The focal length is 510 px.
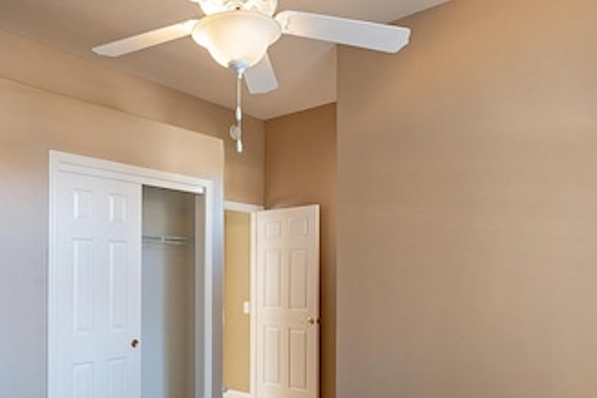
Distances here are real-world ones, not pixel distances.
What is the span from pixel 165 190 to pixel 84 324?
1.61 m

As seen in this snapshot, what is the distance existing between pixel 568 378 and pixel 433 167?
1478mm

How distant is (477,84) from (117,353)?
2962 mm

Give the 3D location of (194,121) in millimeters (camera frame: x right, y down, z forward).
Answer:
(-994, -700, 4925)

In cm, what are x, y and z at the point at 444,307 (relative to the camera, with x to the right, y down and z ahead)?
(92, 70, 319)

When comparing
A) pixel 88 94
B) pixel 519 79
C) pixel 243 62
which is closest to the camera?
pixel 243 62

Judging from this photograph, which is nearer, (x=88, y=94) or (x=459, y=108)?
(x=459, y=108)

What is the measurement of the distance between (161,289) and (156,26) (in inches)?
86.2

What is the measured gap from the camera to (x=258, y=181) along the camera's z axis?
556 cm

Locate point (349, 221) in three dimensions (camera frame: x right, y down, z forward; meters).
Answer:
(0.37, 0.19, 3.72)

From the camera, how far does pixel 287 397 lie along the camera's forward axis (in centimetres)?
500

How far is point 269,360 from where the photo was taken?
17.1ft

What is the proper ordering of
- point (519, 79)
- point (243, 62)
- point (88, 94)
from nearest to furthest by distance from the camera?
point (243, 62) → point (519, 79) → point (88, 94)

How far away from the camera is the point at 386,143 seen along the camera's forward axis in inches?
142

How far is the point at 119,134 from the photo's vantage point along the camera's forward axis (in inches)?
141

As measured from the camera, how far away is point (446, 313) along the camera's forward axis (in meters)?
3.18

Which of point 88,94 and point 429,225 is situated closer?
point 429,225

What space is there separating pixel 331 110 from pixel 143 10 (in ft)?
7.43

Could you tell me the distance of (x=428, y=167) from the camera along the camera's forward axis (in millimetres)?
3389

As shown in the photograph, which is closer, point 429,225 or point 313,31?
point 313,31

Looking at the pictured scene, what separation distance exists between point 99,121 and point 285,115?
240cm

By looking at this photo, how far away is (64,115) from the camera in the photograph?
328cm

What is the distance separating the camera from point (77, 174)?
3332mm
